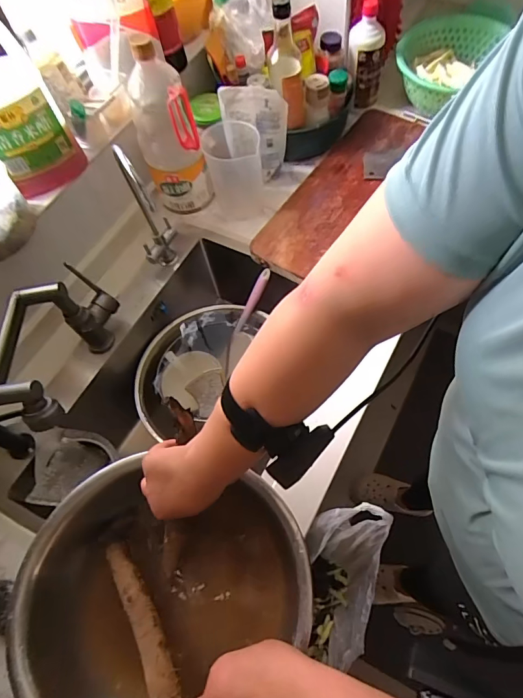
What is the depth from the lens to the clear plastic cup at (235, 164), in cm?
80.6
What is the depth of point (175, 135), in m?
0.668
